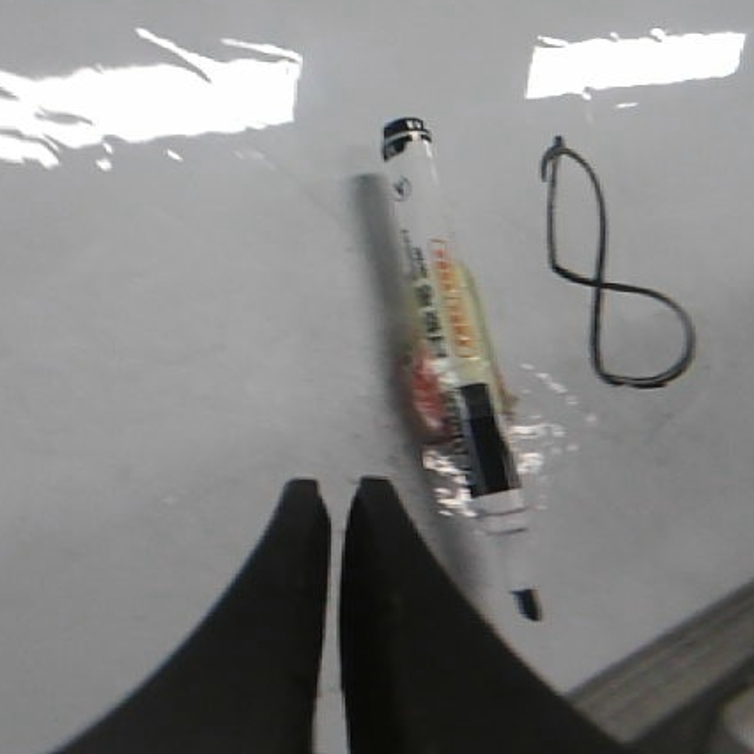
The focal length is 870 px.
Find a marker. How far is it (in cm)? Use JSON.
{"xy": [461, 400], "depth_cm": 22.6}
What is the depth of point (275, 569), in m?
0.088
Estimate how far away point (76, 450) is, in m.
0.193
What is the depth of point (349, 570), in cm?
10.7
